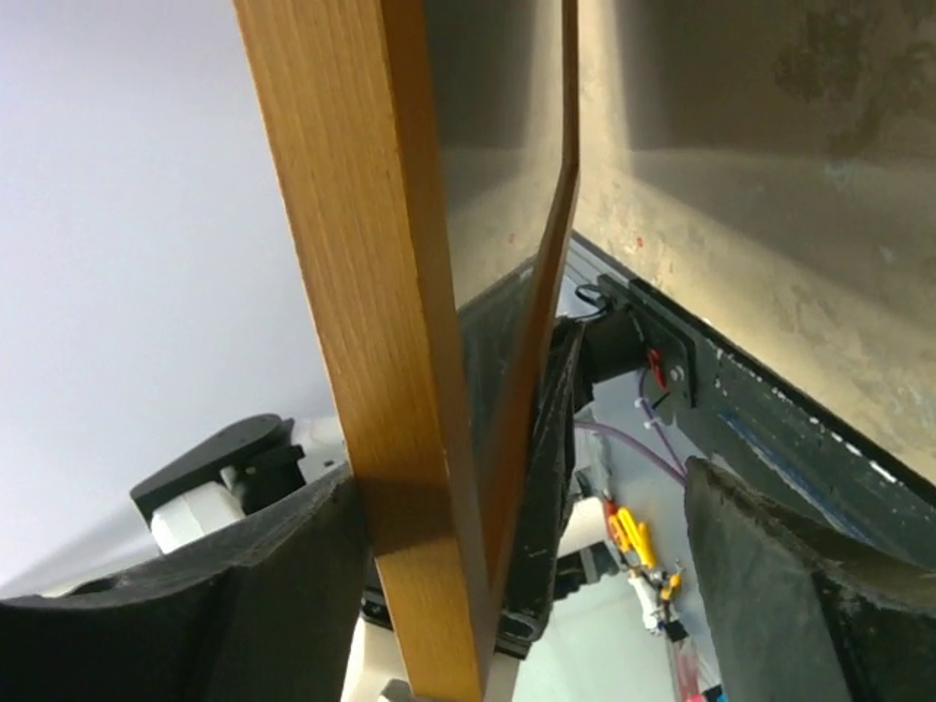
Camera view: the wooden strip at (337, 50) left or right of the gripper?
left
